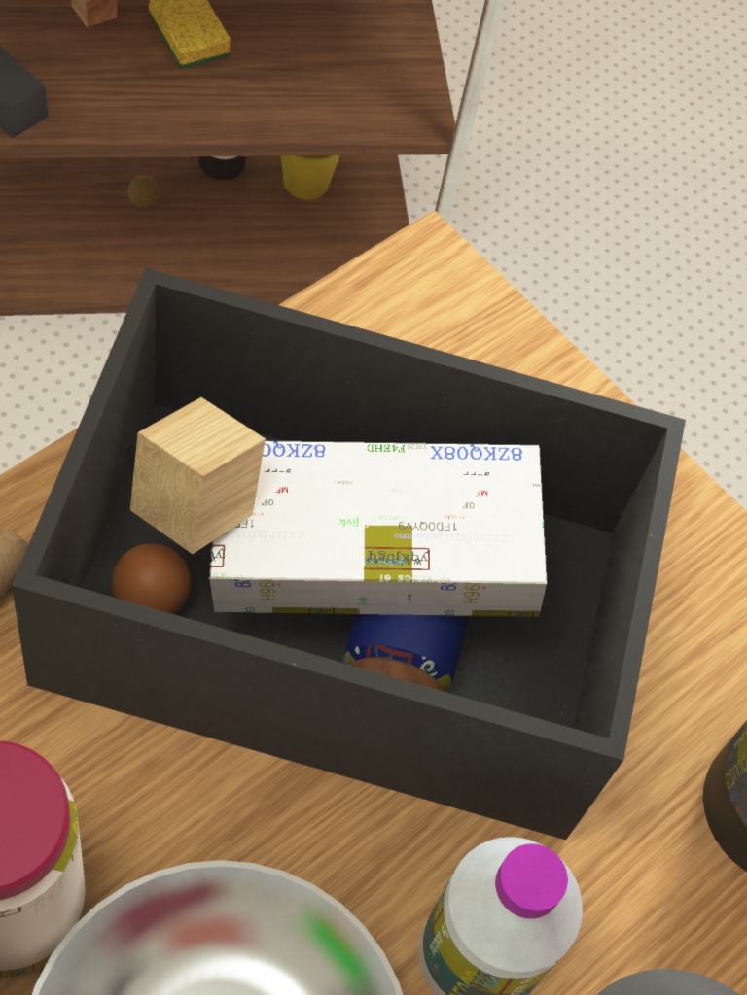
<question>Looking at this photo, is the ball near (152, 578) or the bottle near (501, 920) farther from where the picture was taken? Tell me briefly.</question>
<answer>The ball.</answer>
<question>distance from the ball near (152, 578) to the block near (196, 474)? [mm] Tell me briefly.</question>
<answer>Straight line: 107 mm.</answer>
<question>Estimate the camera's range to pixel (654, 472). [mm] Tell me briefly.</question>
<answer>856 mm or so.</answer>
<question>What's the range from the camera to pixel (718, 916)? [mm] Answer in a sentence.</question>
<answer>The camera is 847 mm from pixel (718, 916).</answer>
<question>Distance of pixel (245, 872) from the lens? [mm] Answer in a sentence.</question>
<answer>It's 795 mm away.</answer>
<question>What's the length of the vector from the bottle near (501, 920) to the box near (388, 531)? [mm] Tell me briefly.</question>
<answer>Straight line: 209 mm.</answer>
